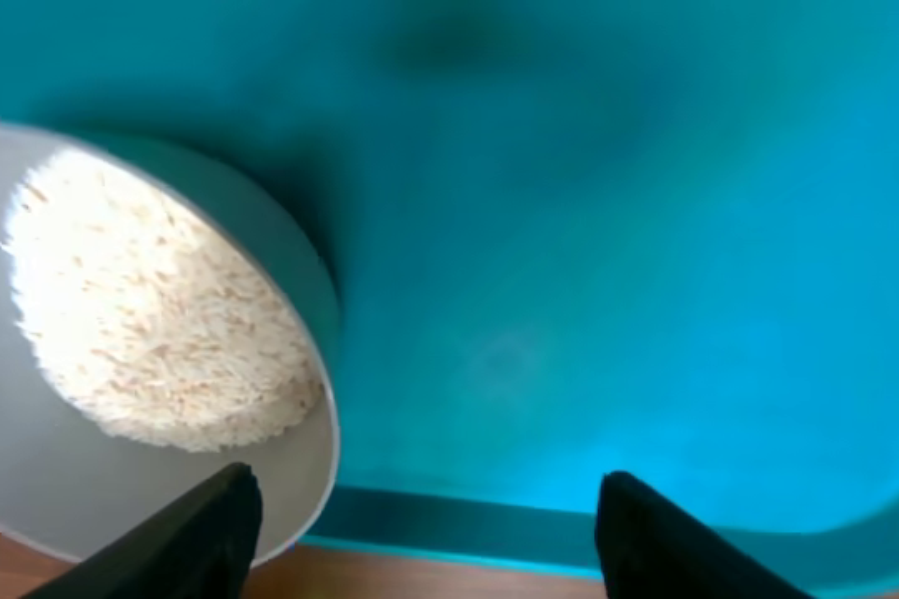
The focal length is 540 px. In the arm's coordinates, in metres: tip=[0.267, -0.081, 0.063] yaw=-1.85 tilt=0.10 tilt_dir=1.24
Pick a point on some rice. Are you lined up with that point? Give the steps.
Rice: pixel (158, 325)
Where the gripper would land: (452, 312)
Gap right in the image: about -0.082 m
Gap up in the image: about -0.002 m
Image right, in the arm's axes = (cos(yaw), sin(yaw)) = (cos(-1.85), sin(-1.85)) = (-0.276, -0.961)
Image up, in the arm's axes = (-sin(yaw), cos(yaw)) = (0.961, -0.276)
Move = gap right * image right + gap up * image up = -0.082 * (-0.276, -0.961) + (-0.002) * (0.961, -0.276) = (0.021, 0.079) m
Target = tip + move = (0.267, -0.081) + (0.021, 0.079) = (0.288, -0.002) m
Length of the move = sqrt(0.021^2 + 0.079^2) = 0.082 m
Lined up (within 0.02 m)? 0.082 >= 0.02, so no
